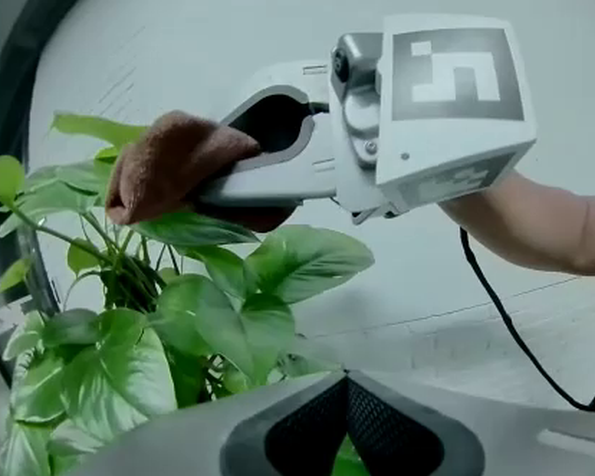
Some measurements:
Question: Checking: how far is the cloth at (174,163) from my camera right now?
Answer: approximately 134 millimetres

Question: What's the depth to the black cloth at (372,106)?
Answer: This image doesn't seem to have a black cloth in it.

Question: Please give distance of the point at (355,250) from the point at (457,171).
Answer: approximately 250 millimetres

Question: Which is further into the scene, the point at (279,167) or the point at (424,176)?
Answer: the point at (279,167)

